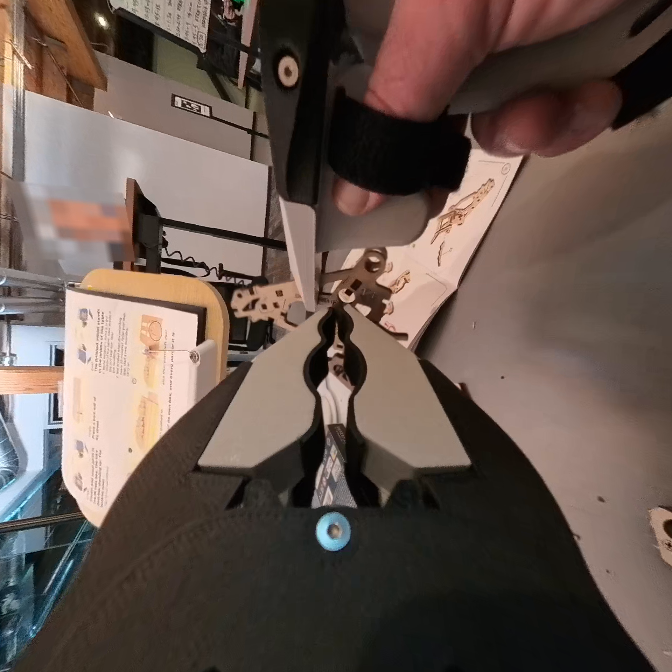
Q: Let me know the depth of the surface at (650, 281).
1: 119 millimetres
2: 79 millimetres
A: 1
Q: What's the distance from my viewpoint to the surface at (128, 134)?
1: 21060 millimetres
2: 11791 millimetres
3: 6602 millimetres
4: 3696 millimetres
A: 4
Q: Work out whether the surface at (501, 313) or the surface at (149, 663) is the more distant one.
1: the surface at (501, 313)
2: the surface at (149, 663)
A: 1
Q: I'd like the distance from the camera to the surface at (394, 548).
1: 98 millimetres
2: 23 millimetres
3: 47 millimetres
A: 3
